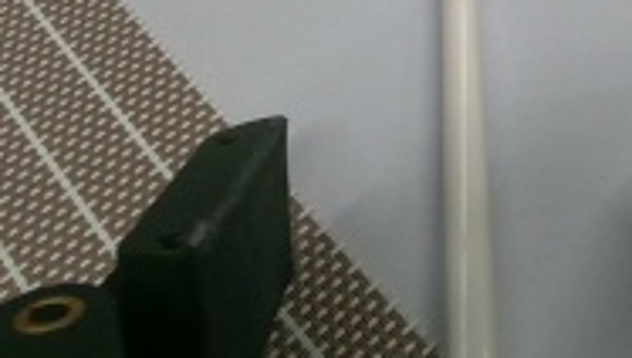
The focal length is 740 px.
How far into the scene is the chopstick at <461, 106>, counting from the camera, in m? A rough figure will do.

0.12 meters

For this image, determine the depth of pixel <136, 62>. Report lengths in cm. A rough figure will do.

13 centimeters

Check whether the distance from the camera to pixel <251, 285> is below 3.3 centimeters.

no

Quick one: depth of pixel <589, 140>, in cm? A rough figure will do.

11 centimeters

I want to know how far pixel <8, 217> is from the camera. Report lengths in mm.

122 millimeters

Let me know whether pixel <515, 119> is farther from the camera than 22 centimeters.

no

